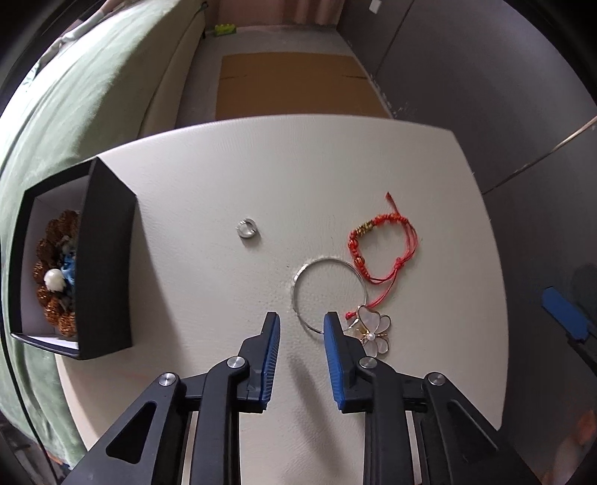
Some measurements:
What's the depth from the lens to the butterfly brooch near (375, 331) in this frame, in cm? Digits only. 14.6
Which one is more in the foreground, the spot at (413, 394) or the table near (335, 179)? spot at (413, 394)
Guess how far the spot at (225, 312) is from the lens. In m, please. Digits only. 0.137
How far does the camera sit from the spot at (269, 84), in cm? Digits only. 71.9
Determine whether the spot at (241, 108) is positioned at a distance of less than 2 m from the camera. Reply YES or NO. YES.
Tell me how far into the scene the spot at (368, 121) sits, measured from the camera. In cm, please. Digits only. 18.1
